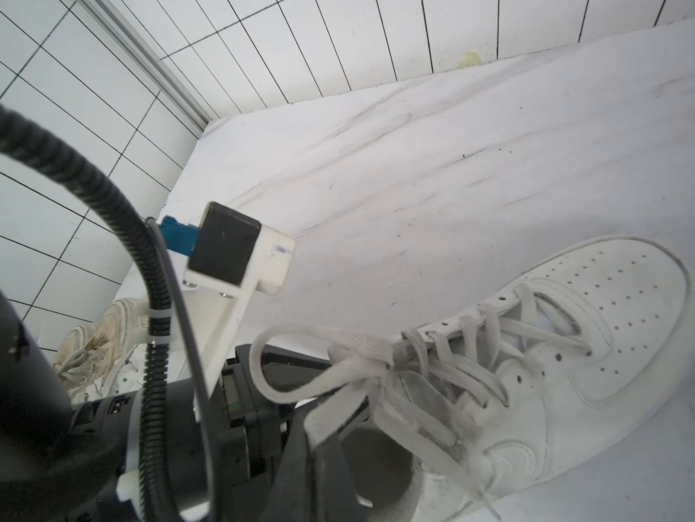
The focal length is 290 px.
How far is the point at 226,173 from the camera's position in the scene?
535 mm

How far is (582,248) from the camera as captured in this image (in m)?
0.222

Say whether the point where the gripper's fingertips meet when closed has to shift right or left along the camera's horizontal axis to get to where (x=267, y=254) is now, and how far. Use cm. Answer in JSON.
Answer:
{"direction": "left", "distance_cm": 2.8}

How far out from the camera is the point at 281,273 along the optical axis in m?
0.140

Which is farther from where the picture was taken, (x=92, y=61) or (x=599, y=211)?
(x=92, y=61)

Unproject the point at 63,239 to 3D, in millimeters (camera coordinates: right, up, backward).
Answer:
(-516, 36, -470)

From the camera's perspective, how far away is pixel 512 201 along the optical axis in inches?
11.71

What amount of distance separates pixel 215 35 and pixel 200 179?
0.237 metres

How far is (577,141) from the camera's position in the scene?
0.980 ft

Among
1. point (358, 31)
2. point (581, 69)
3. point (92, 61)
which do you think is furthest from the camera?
point (92, 61)

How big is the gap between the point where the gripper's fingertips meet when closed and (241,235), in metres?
0.081

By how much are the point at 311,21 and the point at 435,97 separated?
0.207m

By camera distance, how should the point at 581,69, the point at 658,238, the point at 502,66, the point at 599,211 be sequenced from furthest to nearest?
the point at 502,66
the point at 581,69
the point at 599,211
the point at 658,238

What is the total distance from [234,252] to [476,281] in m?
0.225

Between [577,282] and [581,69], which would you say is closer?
[577,282]

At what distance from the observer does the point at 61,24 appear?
1.422 ft

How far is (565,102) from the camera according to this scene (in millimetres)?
321

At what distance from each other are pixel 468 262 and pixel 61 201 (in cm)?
65.2

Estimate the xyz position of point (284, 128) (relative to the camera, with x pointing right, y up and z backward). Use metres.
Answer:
(-0.117, 0.221, -0.514)

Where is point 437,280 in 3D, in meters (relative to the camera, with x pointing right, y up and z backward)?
(0.084, -0.018, -0.293)

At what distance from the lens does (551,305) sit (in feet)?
0.655

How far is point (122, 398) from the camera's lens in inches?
4.78

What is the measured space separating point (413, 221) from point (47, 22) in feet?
2.143

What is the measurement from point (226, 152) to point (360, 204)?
35.7cm

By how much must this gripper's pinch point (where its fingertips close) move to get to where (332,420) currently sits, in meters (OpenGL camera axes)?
(0.006, 0.005, 0.006)

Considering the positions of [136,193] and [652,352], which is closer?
[652,352]

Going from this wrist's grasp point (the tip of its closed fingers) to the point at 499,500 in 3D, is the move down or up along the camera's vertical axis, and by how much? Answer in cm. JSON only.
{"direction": "down", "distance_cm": 10.2}
